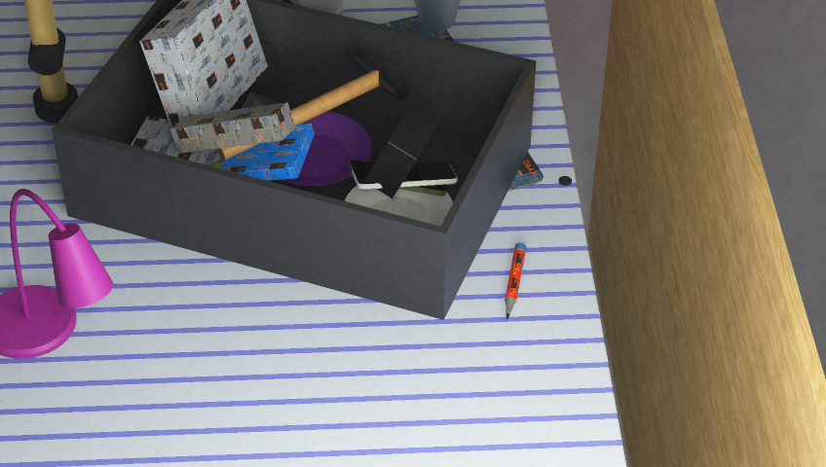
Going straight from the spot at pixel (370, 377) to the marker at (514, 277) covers 0.9 feet.
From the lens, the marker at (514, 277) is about 8.2 feet away.
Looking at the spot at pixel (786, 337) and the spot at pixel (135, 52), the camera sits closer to the spot at pixel (786, 337).
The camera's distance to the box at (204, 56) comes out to 8.5 feet.
